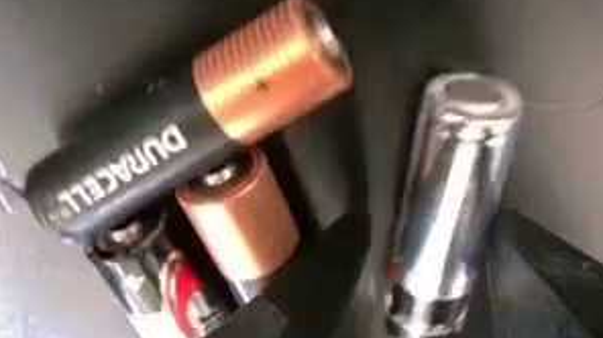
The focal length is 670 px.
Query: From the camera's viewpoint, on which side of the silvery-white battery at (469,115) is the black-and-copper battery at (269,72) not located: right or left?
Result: Right
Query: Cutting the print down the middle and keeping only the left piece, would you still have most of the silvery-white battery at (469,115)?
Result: No
